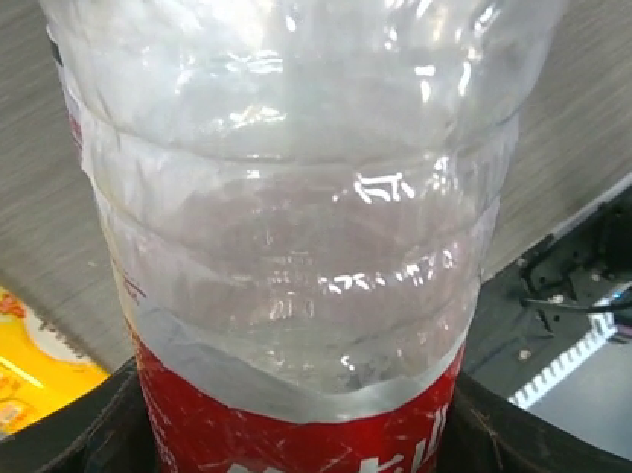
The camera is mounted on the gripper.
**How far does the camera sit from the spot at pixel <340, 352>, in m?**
About 0.071 m from the camera.

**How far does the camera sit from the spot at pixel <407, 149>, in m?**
About 0.065 m from the camera.

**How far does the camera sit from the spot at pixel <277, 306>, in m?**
About 0.070 m from the camera.

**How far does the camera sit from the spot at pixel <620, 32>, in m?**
About 0.509 m from the camera.

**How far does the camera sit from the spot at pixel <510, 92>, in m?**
About 0.070 m from the camera.

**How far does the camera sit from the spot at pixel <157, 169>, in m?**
About 0.067 m from the camera.

